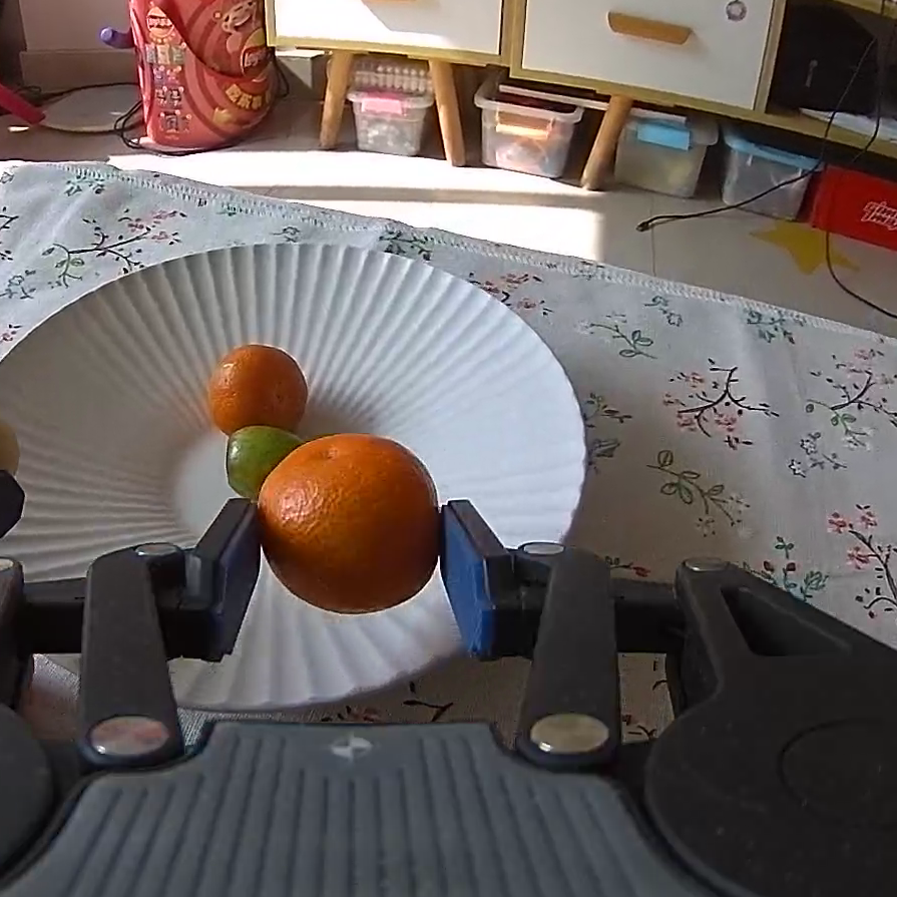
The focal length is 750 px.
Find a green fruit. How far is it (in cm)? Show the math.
Position in the image: (251, 448)
Edge pixels: (229, 483), (275, 428)
Span in pixels = sqrt((275 - 229)**2 + (483 - 428)**2) = 72 px
Real span ~ 2.4 cm
Depth = focal length * real span / span in pixels = 750 * 2.4 / 72 = 25.0 cm
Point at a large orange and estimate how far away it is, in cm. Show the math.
Position in the image: (351, 506)
Edge pixels: (342, 434), (356, 613)
Span in pixels = sqrt((356 - 342)**2 + (613 - 434)**2) = 180 px
Real span ~ 3.5 cm
Depth = focal length * real span / span in pixels = 750 * 3.5 / 180 = 14.6 cm
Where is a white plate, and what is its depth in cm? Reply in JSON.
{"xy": [401, 348], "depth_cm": 29.4}
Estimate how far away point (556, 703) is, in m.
0.061
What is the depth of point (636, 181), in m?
1.158
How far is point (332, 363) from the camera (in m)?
0.300
